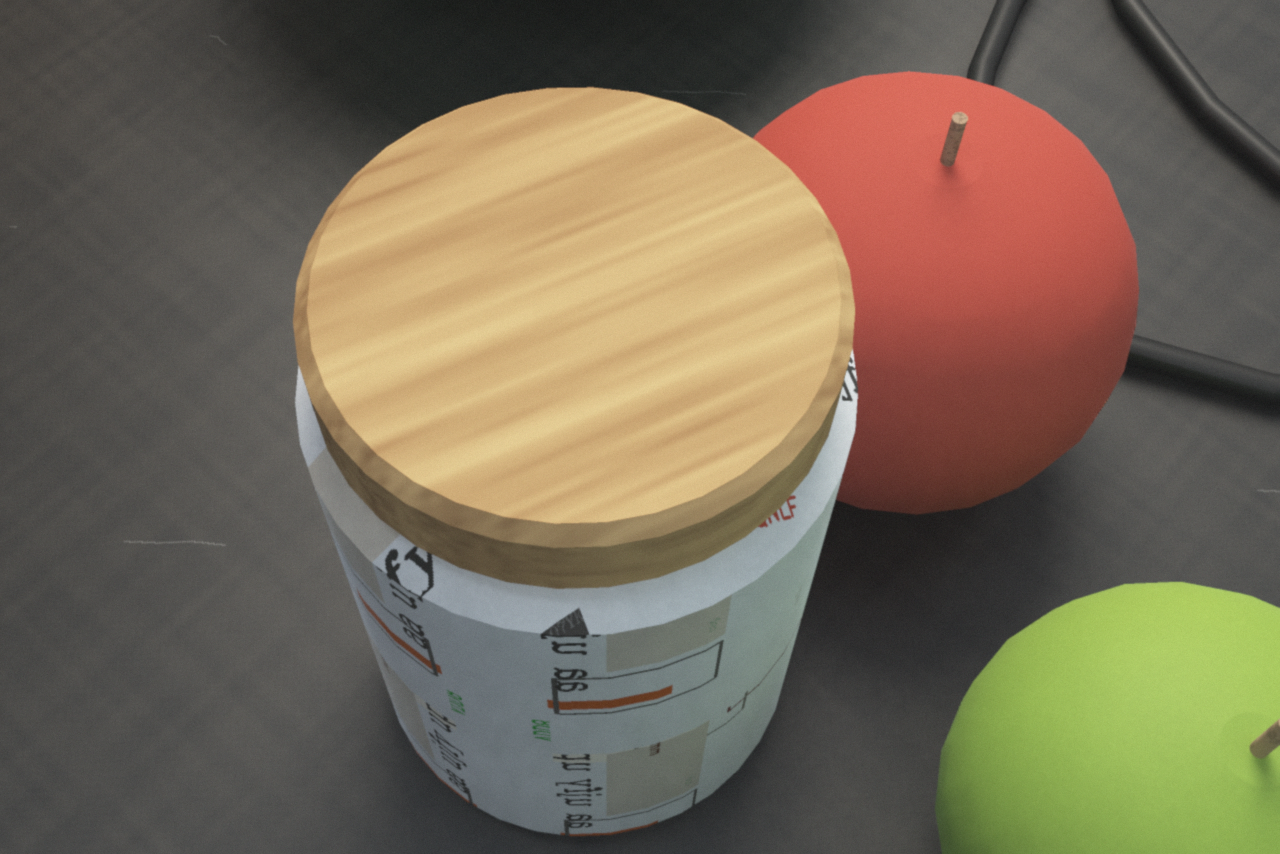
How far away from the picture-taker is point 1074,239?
242 mm

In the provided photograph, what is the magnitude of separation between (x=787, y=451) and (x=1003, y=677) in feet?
0.25

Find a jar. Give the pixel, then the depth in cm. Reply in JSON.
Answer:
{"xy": [578, 442], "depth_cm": 16.8}

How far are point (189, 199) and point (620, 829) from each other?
6.81 inches

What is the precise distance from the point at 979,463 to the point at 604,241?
96 mm

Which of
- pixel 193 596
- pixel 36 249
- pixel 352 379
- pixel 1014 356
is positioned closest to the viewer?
pixel 352 379

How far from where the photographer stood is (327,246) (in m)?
0.18

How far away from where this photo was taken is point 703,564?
17.8cm

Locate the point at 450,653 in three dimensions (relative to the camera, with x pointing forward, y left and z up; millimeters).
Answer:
(192, 25, -29)

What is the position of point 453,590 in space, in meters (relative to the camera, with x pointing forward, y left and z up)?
(0.178, 0.022, -0.020)

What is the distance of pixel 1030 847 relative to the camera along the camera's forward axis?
207 mm

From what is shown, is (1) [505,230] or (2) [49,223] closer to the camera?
(1) [505,230]

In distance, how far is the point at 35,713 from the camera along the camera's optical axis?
0.27 m

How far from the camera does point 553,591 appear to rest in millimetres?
176

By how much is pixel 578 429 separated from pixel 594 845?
0.12m

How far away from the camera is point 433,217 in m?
0.18

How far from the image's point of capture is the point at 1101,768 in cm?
20.4

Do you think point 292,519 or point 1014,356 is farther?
point 292,519
